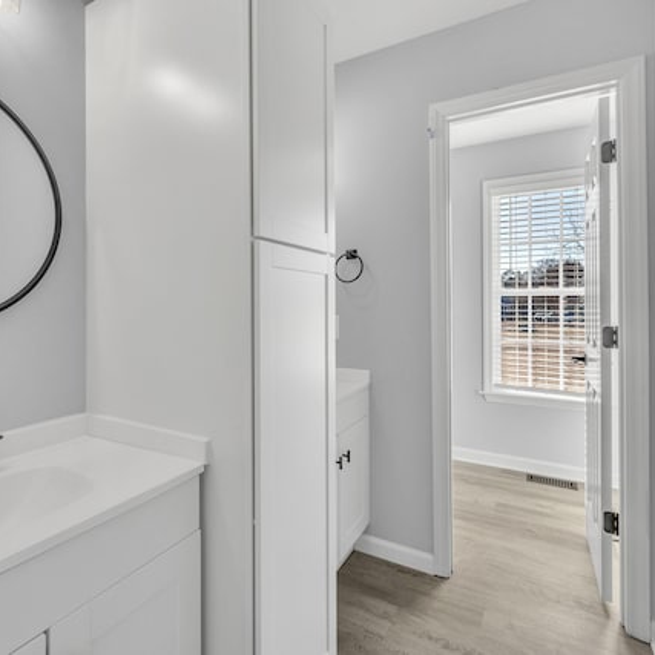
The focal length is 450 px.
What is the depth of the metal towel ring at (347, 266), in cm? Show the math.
Edge pixels: (349, 248), (349, 283)
True size: about 19.1 cm
Size in pixels = 283 - 248 = 35 px
Depth = focal length * true size / size in pixels = 450 * 19.1 / 35 = 245.6 cm
